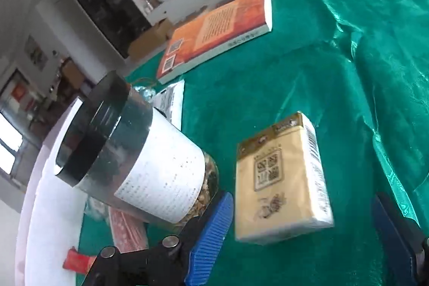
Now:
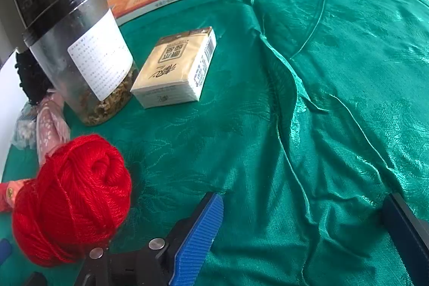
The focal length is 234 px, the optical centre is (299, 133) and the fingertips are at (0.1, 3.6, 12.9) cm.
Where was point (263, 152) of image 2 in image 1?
out of view
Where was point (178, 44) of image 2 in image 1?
[269, 155]
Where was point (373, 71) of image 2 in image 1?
out of view
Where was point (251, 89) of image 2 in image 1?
[362, 248]
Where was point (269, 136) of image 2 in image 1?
out of view
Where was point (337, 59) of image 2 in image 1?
out of view
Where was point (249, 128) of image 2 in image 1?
out of view
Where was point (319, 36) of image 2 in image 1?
out of view
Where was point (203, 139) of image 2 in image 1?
out of view
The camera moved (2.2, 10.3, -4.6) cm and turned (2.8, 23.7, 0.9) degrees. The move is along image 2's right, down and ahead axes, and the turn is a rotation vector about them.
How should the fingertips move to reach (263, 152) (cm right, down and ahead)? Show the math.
In image 1: out of view, so can't triangulate
Depth ≈ 13.5 cm
Right of the camera = (x − centre x) × depth ÷ focal length = (263 − 299) × 13.5 ÷ 234 = -2.1 cm
Down from the camera = (y − centre y) × depth ÷ focal length = (152 − 133) × 13.5 ÷ 234 = 1.1 cm
From the fingertips = (right, down, depth) − fingertips = (-2.1, 1.1, 13.5) − (0.1, 3.6, 12.9) = (-2.2, -2.5, 0.6) cm
If I closed now, would that point be between the fingertips? no
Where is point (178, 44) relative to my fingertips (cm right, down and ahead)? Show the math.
In image 1: (269, 155)
Lens distortion: too large to triangulate
Depth ≈ 16.7 cm
Right of the camera ≈ -10.2 cm
Down from the camera ≈ -7.4 cm
From the fingertips = (right, down, depth) − fingertips = (-10.2, -7.4, 16.7) − (0.1, 3.6, 12.9) = (-10.3, -11.0, 3.8) cm
If I closed now, would that point be between the fingertips? no
